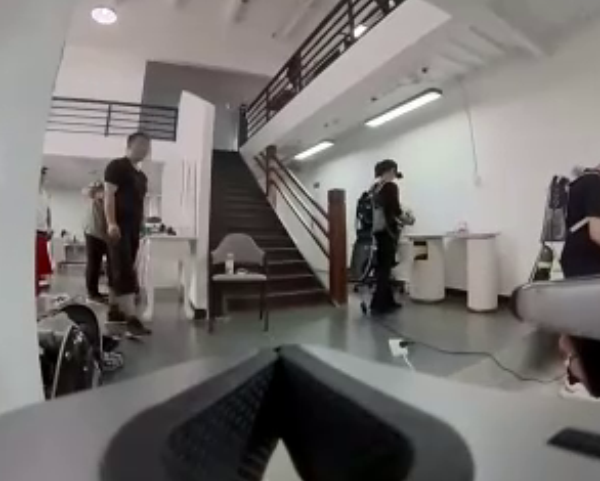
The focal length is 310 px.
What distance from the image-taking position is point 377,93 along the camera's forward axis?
3.144 meters

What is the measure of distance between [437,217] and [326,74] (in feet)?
6.698

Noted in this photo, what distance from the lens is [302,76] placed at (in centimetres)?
395.8

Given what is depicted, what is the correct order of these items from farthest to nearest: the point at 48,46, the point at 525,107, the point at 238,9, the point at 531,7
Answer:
the point at 238,9
the point at 525,107
the point at 531,7
the point at 48,46

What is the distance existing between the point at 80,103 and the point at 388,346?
593.5 centimetres

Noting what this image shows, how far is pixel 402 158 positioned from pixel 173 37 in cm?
493.8

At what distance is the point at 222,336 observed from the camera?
2.058 m

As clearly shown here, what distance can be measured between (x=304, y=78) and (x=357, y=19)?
44.39 inches

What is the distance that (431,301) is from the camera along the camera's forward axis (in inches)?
121.91

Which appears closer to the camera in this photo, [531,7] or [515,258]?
[531,7]

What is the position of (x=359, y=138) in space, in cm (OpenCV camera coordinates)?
(90.3, -150.6, 441.9)

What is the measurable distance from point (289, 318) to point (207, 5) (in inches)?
232.12

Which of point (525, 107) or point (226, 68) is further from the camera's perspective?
point (226, 68)

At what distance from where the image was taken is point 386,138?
3.984 m

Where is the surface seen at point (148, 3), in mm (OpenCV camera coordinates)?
(-2813, -4454, 4384)

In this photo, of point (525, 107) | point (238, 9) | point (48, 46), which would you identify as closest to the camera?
point (48, 46)

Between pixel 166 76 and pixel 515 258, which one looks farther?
pixel 166 76

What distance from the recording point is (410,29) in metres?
2.072

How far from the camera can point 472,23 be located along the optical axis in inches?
69.61

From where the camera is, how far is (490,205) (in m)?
2.844

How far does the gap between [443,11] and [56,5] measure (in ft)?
7.615

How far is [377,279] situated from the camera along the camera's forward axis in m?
2.802

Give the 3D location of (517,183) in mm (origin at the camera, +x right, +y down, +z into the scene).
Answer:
(2036, -480, 2585)
